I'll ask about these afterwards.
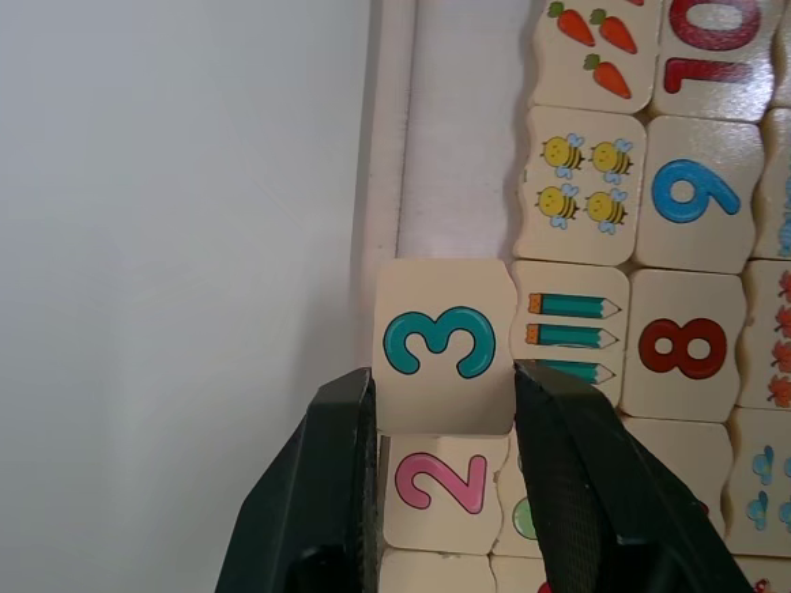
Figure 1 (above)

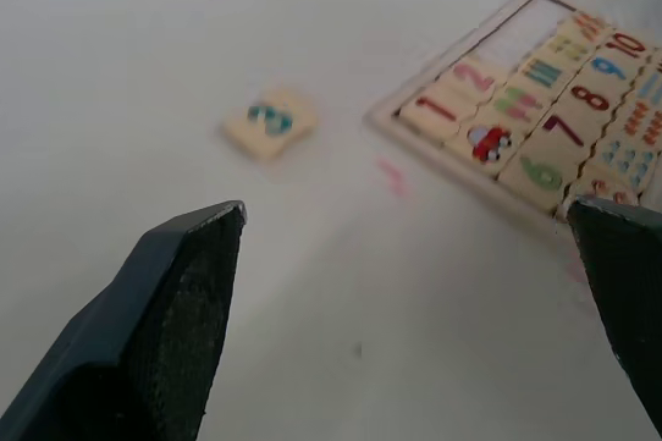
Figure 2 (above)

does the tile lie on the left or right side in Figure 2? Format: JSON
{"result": "right"}
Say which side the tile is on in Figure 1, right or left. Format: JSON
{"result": "right"}
